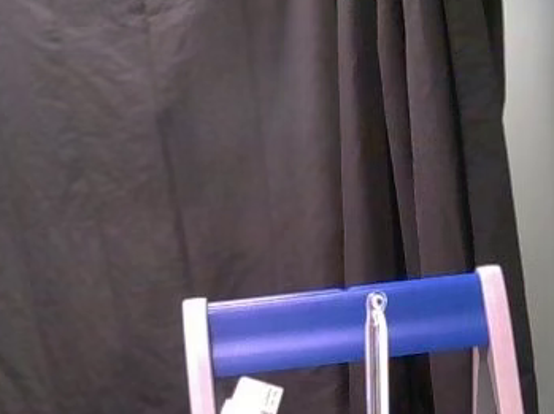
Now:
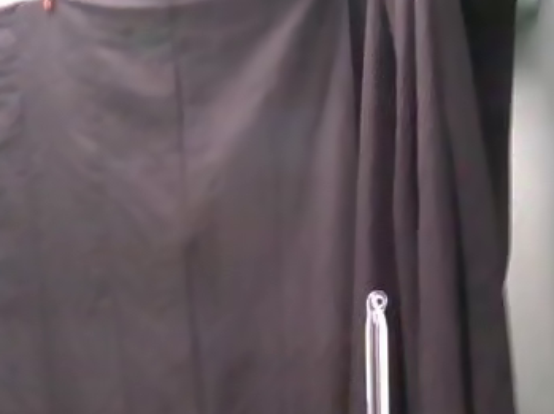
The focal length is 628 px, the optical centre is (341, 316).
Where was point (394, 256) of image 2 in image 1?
[381, 103]
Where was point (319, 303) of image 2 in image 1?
[306, 167]
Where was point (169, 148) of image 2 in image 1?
[129, 10]
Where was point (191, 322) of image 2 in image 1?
[172, 200]
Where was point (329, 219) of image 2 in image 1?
[309, 74]
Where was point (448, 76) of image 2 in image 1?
out of view
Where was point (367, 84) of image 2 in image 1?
out of view
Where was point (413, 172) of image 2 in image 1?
[397, 2]
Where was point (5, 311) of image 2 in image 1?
out of view
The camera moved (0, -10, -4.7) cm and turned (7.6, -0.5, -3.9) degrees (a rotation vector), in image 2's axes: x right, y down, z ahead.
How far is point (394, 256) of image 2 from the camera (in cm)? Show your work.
Match in image 1: (381, 103)
Lens distortion: small
Corrected for the turn = (381, 103) rotated by (-7.6, 0.5, 3.9) degrees = (396, 195)
Shift in y = 195 − 256 = -61 px
Pixels from centre = 195 − 316 = -121 px
Depth = (focal length × move down − pixels from centre × move ahead) / shift = (628 × (-10) − (-121) × (-4.7)) / (-61) = (-6280 − 568.7) / (-61) = -6848.7 / (-61) = 112.3 cm
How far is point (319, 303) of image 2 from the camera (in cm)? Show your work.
Match in image 1: (306, 167)
Lens distortion: small
Corrected for the turn = (306, 167) rotated by (-7.6, 0.5, 3.9) degrees = (319, 251)
Shift in y = 251 − 303 = -52 px
Pixels from centre = 251 − 316 = -65 px
Depth = (focal length × move down − pixels from centre × move ahead) / shift = (628 × (-10) − (-65) × (-4.7)) / (-52) = (-6280 − 305.5) / (-52) = -6585.5 / (-52) = 126.6 cm
